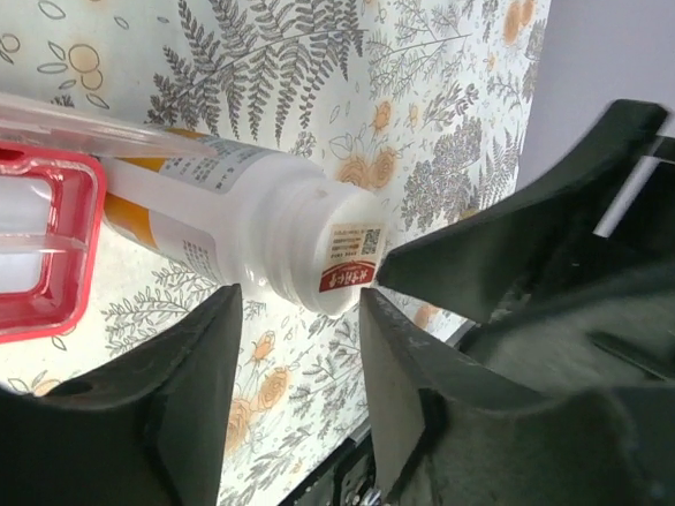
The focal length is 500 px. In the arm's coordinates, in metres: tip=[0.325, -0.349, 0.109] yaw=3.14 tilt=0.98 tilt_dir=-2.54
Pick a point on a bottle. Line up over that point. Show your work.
Bottle: pixel (265, 221)
Where the gripper would land: (298, 296)
Gap right in the image ~ -0.005 m
Gap up in the image ~ 0.024 m
Image right, in the arm's axes = (cos(yaw), sin(yaw)) = (cos(3.14), sin(3.14)) = (-1.000, 0.002)
Image up, in the arm's axes = (-sin(yaw), cos(yaw)) = (-0.002, -1.000)
Move = gap right * image right + gap up * image up = -0.005 * (-1.000, 0.002) + 0.024 * (-0.002, -1.000) = (0.005, -0.024) m
New position = tip + move = (0.325, -0.349) + (0.005, -0.024) = (0.330, -0.373) m
Length of the move = sqrt(0.005**2 + (-0.024)**2) = 0.025 m
Already lined up (within 0.02 m)? 0.025 >= 0.02, so no
